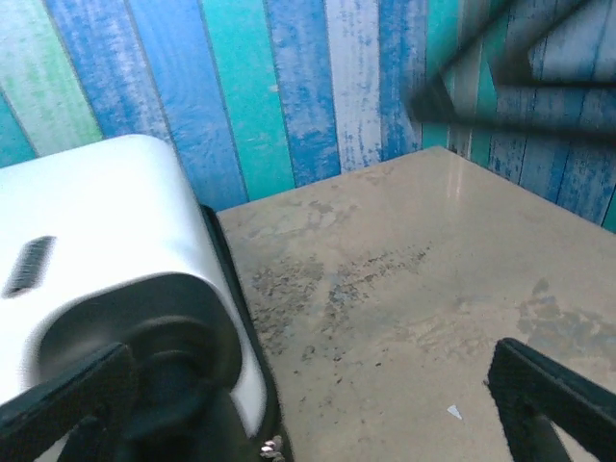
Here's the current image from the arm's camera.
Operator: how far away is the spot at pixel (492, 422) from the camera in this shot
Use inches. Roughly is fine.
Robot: 13 inches
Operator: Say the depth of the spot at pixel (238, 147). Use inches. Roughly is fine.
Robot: 25 inches
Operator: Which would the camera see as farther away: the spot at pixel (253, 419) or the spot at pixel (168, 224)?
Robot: the spot at pixel (168, 224)
